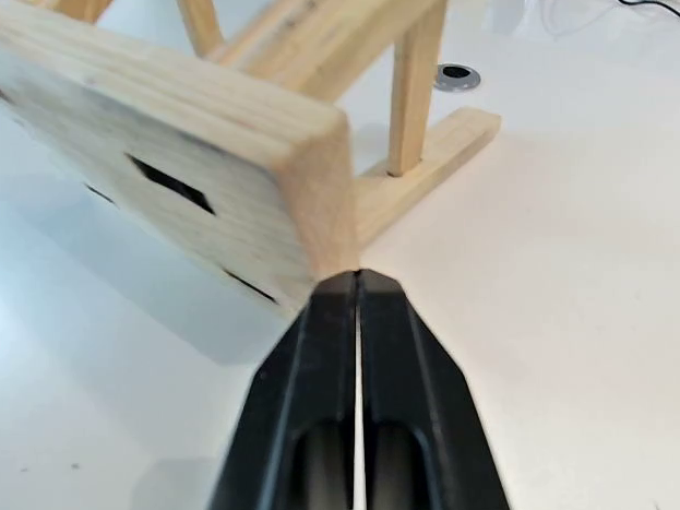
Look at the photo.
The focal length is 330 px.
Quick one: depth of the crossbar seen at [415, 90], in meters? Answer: Around 0.197 meters.
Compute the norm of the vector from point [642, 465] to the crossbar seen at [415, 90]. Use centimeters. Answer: Around 21.5 centimeters.
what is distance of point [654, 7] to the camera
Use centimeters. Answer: Around 48.4 centimeters.
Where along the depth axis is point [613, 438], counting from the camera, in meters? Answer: Around 0.142 meters.
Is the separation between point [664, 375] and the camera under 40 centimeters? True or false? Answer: True.
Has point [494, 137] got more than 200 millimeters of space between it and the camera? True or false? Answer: True.
